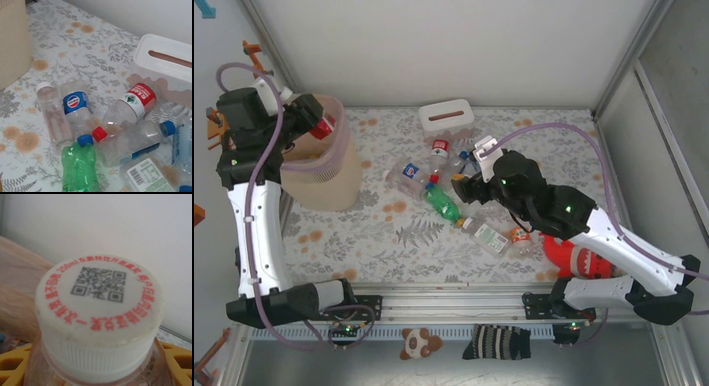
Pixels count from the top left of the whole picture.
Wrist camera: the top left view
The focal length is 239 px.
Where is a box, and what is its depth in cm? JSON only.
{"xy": [178, 66], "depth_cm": 53.4}
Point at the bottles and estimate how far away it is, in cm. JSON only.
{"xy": [130, 141], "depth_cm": 44.9}
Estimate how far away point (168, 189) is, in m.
0.404
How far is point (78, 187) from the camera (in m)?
0.383
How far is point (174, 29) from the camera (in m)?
0.688
